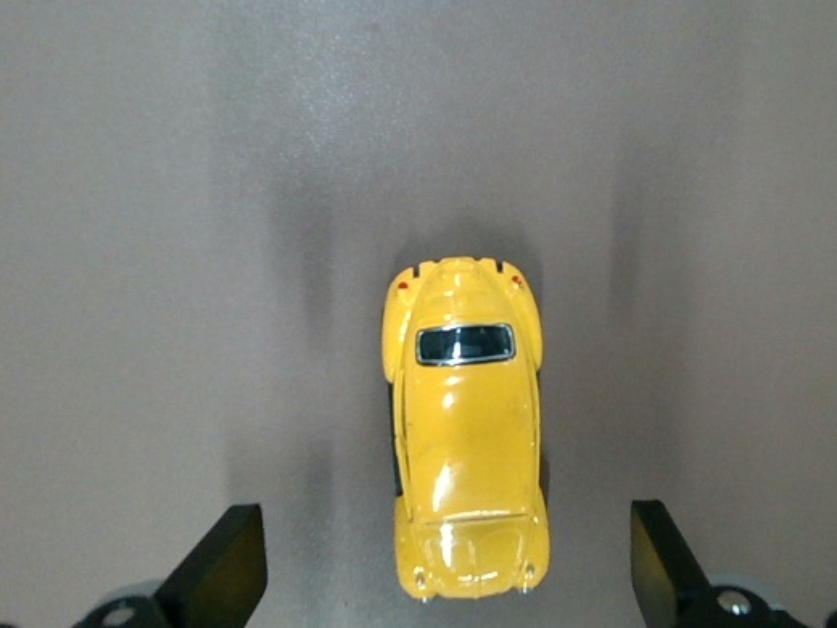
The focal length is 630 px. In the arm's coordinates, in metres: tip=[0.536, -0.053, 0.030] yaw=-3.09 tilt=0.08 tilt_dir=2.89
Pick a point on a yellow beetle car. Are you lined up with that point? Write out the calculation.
Yellow beetle car: pixel (464, 435)
Going straight down, the gripper lands at: (449, 487)
Offset right in the picture ≈ 0.005 m
Offset up in the picture ≈ 0.015 m
Picture right, in the arm's axes = (cos(yaw), sin(yaw)) = (cos(-3.09), sin(-3.09)) = (-0.999, -0.052)
Picture up, in the arm's axes = (-sin(yaw), cos(yaw)) = (0.052, -0.999)
Move = offset right · picture right + offset up · picture up = 0.005 · (-0.999, -0.052) + 0.015 · (0.052, -0.999) = (-0.004, -0.015) m
New position = tip + move = (0.536, -0.053) + (-0.004, -0.015) = (0.532, -0.068) m
Distance to move = √((-0.004)² + (-0.015)²) = 0.016 m
Lined up (within 0.02 m)? 0.016 < 0.02, so yes
